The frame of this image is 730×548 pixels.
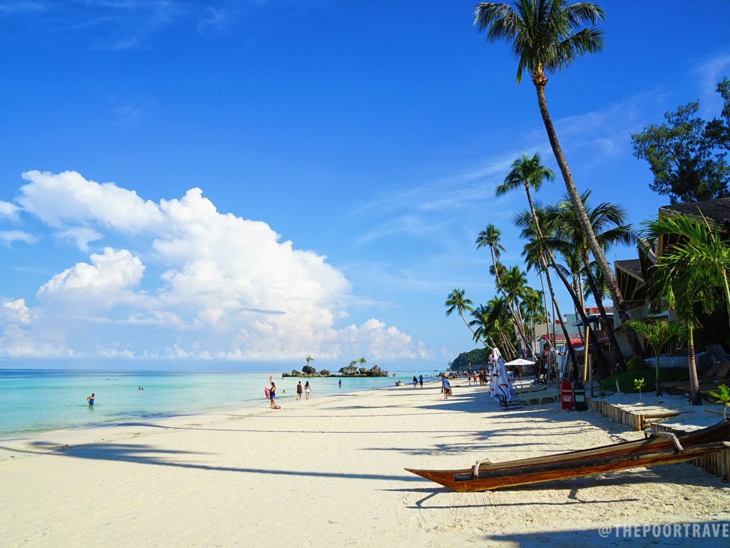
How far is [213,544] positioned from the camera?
589cm

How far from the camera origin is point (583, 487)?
7.00 metres

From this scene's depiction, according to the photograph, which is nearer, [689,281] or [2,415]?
[689,281]

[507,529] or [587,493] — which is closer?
[507,529]

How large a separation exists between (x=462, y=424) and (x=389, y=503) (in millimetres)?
9713

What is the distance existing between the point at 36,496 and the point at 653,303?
20.6 m

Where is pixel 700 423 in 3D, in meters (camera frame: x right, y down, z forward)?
(6.07, 2.70, 8.80)

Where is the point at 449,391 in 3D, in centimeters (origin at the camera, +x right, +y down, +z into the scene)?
(574, 802, 3297)

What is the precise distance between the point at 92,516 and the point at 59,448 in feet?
33.9

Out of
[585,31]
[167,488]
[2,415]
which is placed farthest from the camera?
[2,415]

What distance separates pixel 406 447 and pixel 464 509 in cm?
543

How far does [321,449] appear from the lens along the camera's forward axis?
41.3 feet

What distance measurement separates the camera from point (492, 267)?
6015 cm

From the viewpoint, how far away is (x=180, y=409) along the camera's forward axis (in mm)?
33134

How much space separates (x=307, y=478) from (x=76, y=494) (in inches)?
176

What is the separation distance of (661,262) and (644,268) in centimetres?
1183

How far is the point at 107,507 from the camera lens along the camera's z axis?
8.01m

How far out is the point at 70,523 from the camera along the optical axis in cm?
727

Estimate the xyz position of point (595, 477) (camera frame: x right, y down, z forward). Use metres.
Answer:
(3.48, 3.07, 7.32)

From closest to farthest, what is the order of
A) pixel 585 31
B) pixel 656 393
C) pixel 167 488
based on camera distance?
pixel 167 488
pixel 656 393
pixel 585 31

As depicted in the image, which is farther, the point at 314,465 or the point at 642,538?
the point at 314,465

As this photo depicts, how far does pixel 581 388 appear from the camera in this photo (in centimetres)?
1700

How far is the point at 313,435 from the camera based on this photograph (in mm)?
15801
